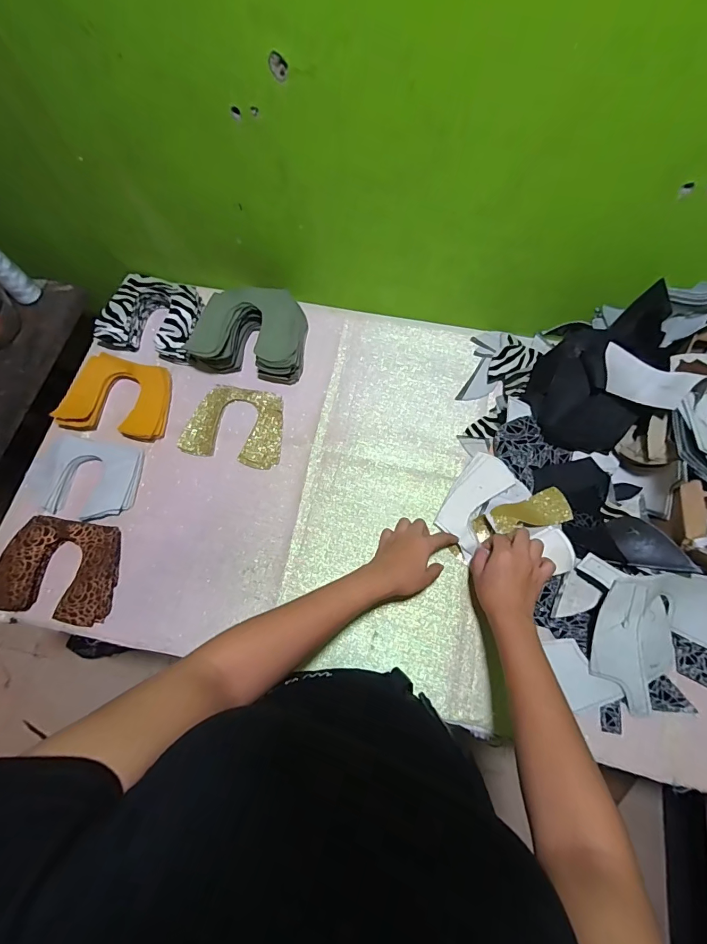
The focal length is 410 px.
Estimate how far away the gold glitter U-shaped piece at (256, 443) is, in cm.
65.6
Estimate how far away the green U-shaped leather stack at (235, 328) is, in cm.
67.6
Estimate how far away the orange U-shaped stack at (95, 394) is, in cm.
65.7
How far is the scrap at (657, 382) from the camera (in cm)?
51.7
